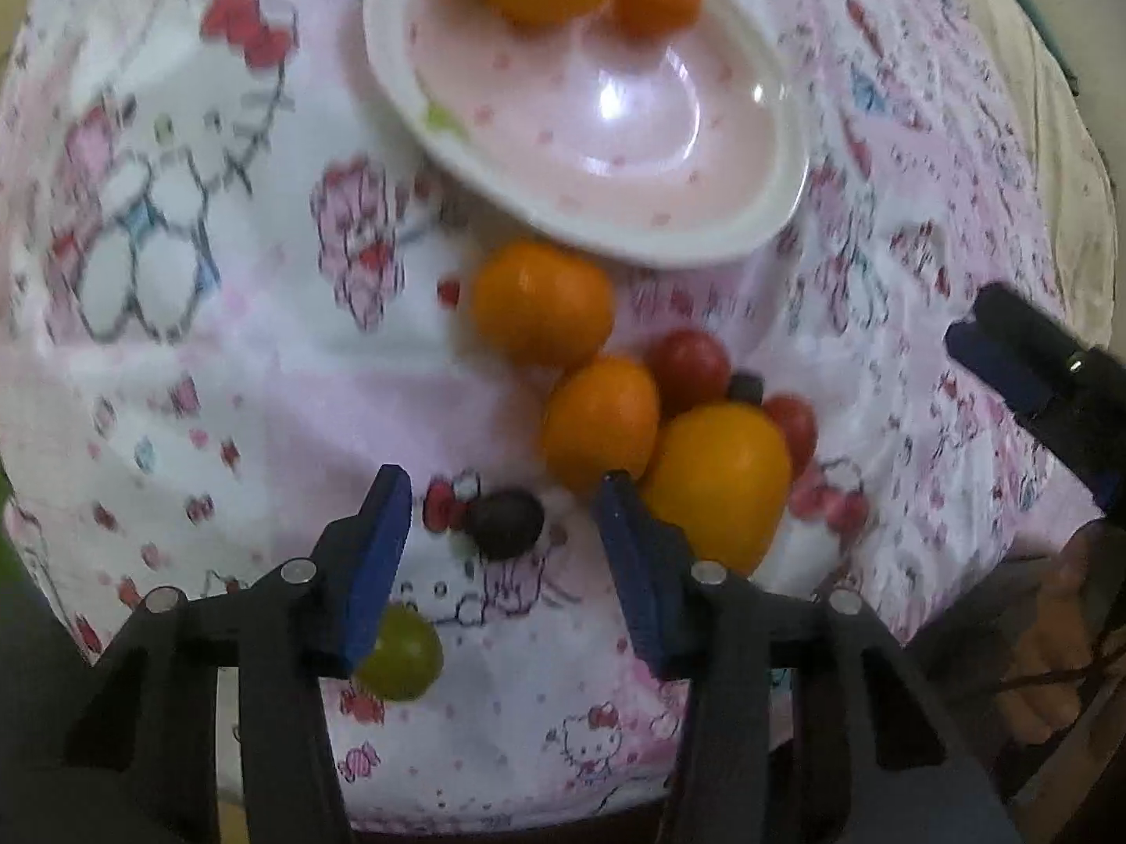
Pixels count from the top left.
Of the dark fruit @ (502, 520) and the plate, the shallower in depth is the dark fruit.
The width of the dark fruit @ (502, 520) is 24 mm.
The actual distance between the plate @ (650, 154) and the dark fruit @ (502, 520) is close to 155 mm.
